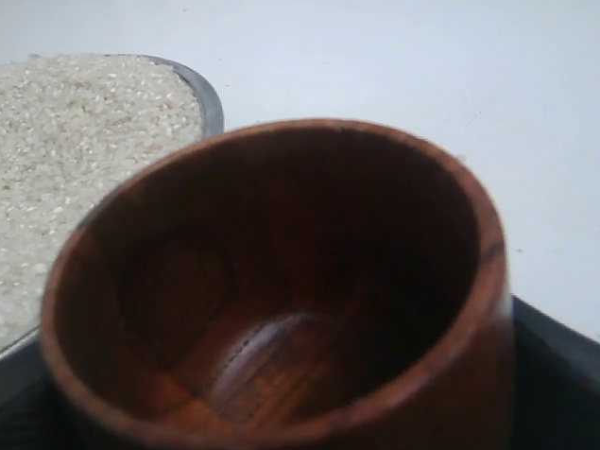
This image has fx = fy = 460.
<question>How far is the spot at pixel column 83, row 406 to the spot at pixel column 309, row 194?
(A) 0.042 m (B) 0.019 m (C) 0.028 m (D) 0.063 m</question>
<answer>(D)</answer>
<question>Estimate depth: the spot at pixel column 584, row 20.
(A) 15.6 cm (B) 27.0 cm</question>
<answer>(B)</answer>
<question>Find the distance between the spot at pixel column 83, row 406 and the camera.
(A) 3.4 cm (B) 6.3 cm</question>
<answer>(B)</answer>
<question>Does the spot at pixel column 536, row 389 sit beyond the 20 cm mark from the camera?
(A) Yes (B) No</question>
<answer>(B)</answer>
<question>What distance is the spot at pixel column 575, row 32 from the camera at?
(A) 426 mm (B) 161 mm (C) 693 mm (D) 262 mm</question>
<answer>(D)</answer>
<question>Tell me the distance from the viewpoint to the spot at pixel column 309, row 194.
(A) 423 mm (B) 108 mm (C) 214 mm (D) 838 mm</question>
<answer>(B)</answer>
